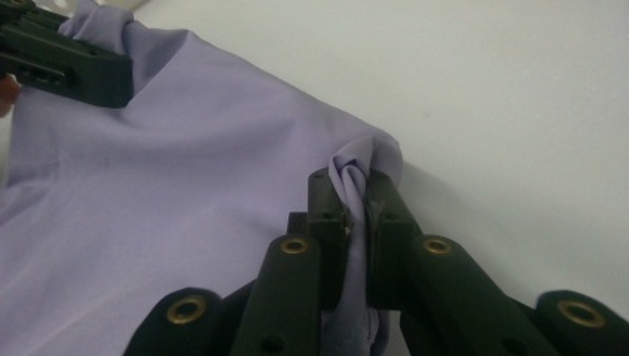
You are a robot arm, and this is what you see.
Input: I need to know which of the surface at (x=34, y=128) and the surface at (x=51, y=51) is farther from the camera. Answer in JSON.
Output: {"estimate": "surface at (x=34, y=128)"}
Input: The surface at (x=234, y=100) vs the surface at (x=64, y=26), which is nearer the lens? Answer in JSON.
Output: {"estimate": "surface at (x=64, y=26)"}
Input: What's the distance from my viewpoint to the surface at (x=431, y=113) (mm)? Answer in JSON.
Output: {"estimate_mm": 174}
